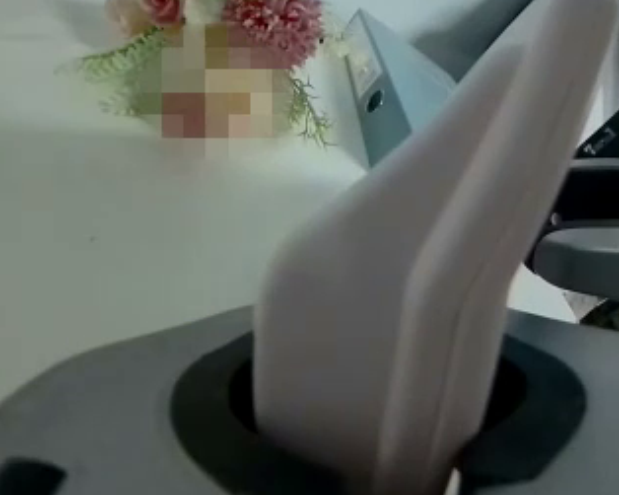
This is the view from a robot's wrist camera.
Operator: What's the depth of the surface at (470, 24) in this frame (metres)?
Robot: 0.53 metres.
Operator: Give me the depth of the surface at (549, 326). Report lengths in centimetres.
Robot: 7 centimetres.
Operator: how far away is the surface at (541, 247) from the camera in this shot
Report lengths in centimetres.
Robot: 10 centimetres.
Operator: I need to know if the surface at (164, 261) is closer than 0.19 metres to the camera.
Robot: Yes.
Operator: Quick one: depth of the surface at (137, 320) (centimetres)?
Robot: 12 centimetres.
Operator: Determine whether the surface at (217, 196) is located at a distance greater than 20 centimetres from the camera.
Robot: No.
